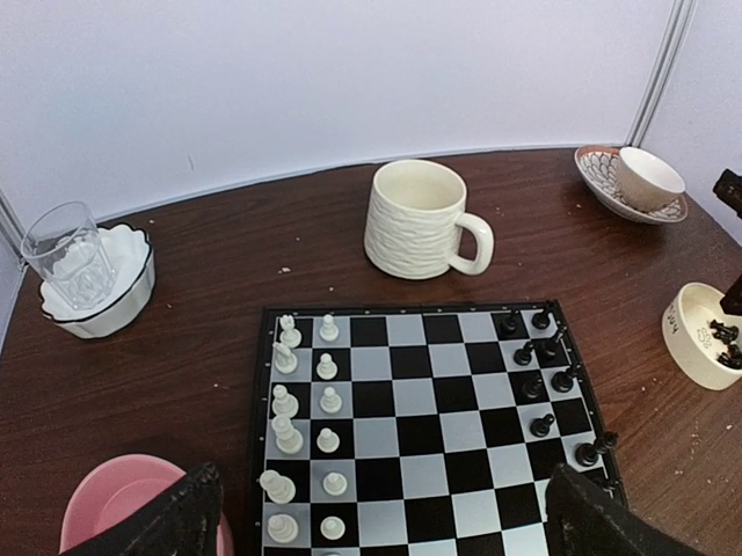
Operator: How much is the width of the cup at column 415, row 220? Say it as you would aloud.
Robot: eleven centimetres
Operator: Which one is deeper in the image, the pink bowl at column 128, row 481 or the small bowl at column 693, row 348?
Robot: the small bowl
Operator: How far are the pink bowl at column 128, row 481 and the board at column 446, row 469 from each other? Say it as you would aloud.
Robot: twenty-four centimetres
